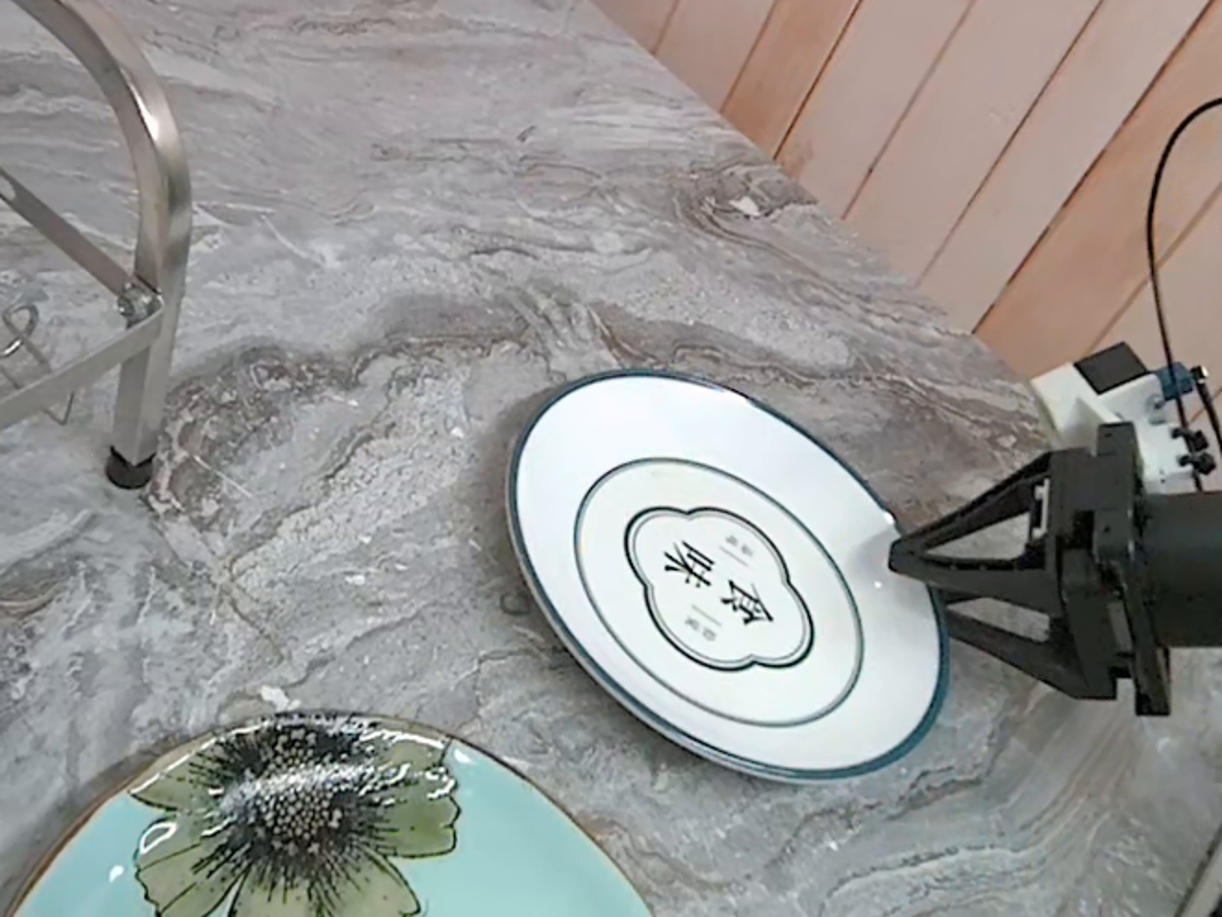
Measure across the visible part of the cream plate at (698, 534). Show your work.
True size: about 19.7 cm
Opposite edges: (535, 418), (918, 737)
Size in pixels = sqrt((918 - 535)^2 + (737 - 418)^2) = 498 px
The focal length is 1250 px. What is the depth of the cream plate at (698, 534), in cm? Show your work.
Depth = focal length * true size / size in pixels = 1250 * 19.7 / 498 = 49.4 cm
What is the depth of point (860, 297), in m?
0.72
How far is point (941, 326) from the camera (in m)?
0.73
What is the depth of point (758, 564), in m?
0.53
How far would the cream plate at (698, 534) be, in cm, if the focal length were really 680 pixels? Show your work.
Depth = focal length * true size / size in pixels = 680 * 19.7 / 498 = 26.9 cm
